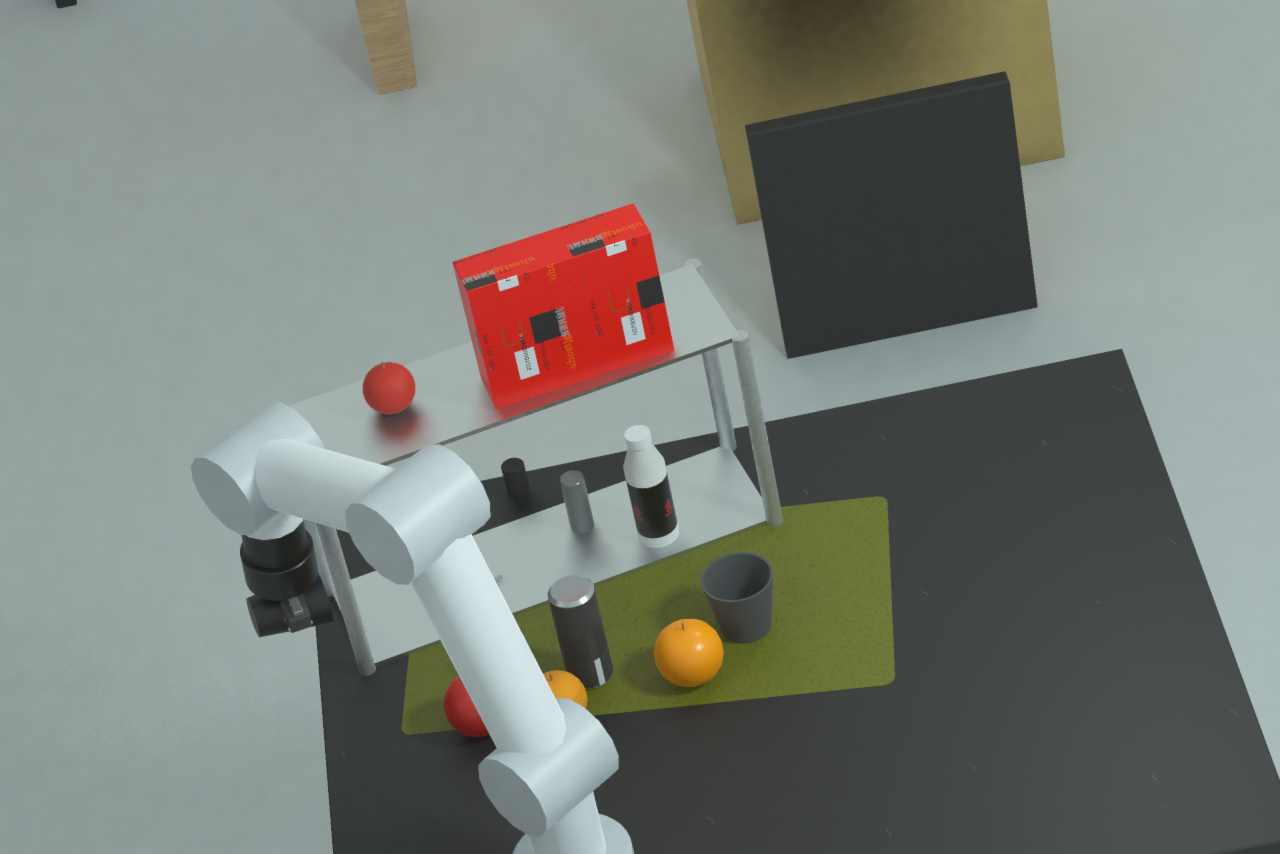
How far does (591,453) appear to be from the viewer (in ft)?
19.887

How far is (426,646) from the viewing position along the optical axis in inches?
171.15

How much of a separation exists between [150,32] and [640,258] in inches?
130.51

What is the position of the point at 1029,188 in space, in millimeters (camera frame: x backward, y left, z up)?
(-6416, -666, 408)

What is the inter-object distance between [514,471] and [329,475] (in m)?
0.658

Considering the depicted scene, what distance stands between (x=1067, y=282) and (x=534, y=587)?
203.5 centimetres

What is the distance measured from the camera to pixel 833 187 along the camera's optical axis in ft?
19.550

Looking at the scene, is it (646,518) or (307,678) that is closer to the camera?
(646,518)

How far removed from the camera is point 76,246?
22.164 feet

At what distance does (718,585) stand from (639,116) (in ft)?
8.560

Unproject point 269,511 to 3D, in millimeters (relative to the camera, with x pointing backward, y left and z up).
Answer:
(-3975, 392, -90)

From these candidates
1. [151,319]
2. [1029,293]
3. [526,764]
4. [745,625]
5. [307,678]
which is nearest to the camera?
[526,764]

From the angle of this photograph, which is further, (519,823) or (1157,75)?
(1157,75)

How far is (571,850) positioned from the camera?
3950mm

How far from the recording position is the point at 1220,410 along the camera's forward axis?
19.312 ft

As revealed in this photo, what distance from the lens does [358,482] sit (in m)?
3.830

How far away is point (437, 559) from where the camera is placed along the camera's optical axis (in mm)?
3785
